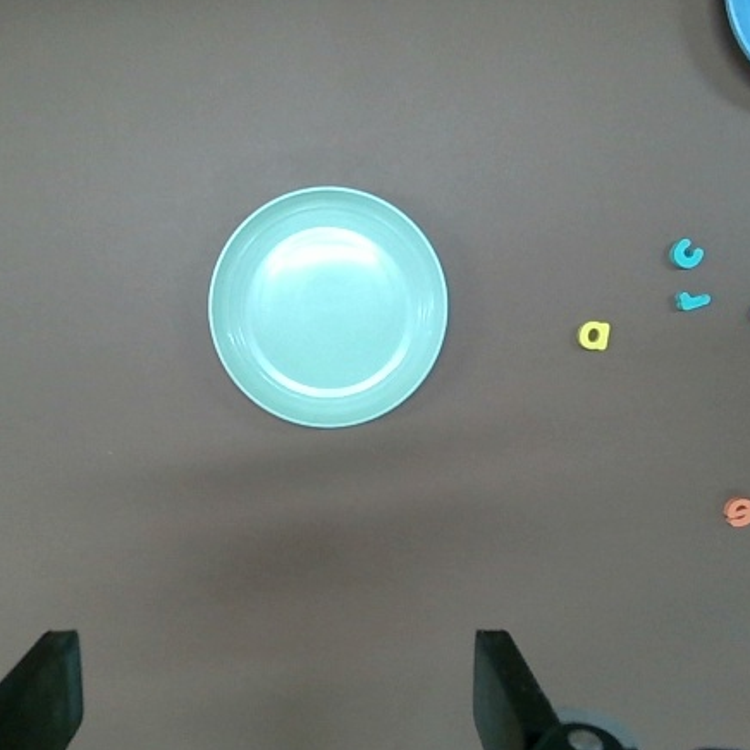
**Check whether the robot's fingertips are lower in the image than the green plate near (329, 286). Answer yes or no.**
Yes.

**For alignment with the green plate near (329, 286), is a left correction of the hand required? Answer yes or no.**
No.

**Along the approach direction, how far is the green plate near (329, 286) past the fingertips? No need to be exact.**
16 in along the approach axis.

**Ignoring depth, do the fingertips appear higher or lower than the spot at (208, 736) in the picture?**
The fingertips are higher in the picture.

